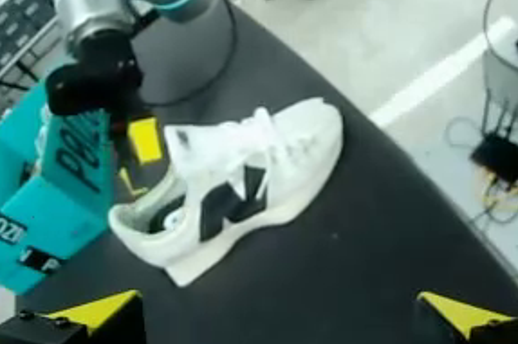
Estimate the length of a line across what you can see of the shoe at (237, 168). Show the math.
Actual span ≈ 28.2 cm
Edge pixels: (120, 240), (335, 108)
Span in the image = √((335 - 120)² + (240 - 108)²) = 252 px
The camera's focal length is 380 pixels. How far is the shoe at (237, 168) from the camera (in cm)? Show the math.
Depth = focal length × actual span / span in the image = 380 × 28.2 / 252 = 42.5 cm
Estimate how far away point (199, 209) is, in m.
0.385
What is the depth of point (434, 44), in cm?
156.9
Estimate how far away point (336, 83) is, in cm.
168.7
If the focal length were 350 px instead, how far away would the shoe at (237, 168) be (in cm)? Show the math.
Depth = focal length × actual span / span in the image = 350 × 28.2 / 252 = 39.2 cm
